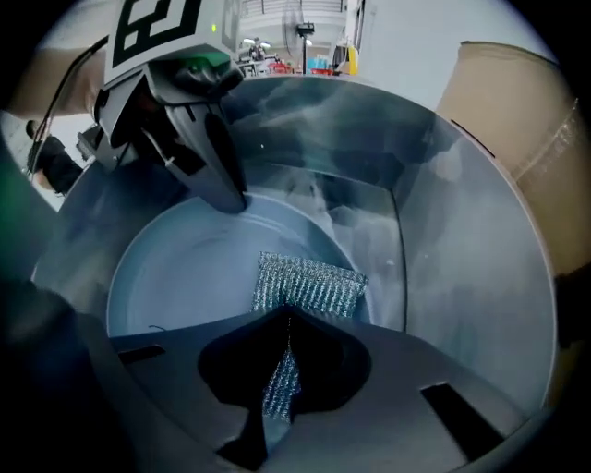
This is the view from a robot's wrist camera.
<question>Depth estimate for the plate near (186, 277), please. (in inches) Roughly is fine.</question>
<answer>Roughly 5 in.</answer>
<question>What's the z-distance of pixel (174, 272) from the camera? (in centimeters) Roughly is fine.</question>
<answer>Roughly 12 cm.</answer>
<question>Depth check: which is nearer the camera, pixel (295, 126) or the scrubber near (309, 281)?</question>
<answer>The scrubber near (309, 281).</answer>
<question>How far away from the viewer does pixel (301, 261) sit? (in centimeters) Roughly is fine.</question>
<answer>Roughly 12 cm.</answer>
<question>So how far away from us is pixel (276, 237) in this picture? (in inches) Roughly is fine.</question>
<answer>Roughly 5 in.</answer>
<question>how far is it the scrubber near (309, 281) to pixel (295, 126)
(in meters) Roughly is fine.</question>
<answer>Roughly 0.18 m.</answer>
